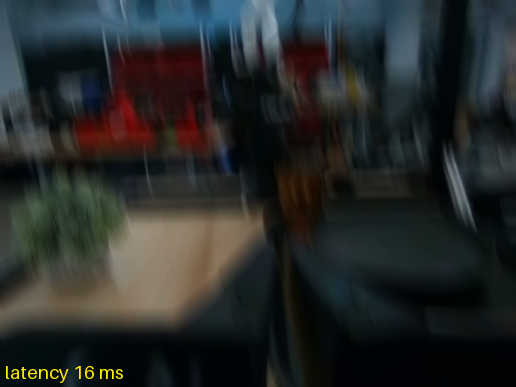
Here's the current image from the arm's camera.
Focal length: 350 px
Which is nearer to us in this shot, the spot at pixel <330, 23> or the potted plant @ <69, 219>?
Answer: The potted plant @ <69, 219>
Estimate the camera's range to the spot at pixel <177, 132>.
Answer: 7.0 feet
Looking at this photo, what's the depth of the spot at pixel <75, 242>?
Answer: 1.5 feet
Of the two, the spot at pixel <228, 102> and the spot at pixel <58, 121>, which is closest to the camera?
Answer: The spot at pixel <228, 102>
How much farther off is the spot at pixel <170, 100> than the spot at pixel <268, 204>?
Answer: 9.5 feet
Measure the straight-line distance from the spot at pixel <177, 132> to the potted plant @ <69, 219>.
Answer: 5.8 feet
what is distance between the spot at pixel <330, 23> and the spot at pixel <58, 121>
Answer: 10.2 feet
